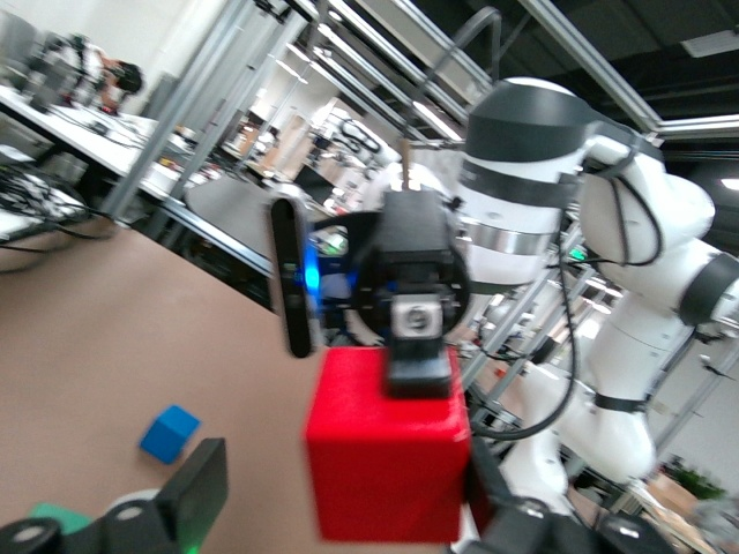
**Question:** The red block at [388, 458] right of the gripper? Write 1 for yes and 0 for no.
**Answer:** 1

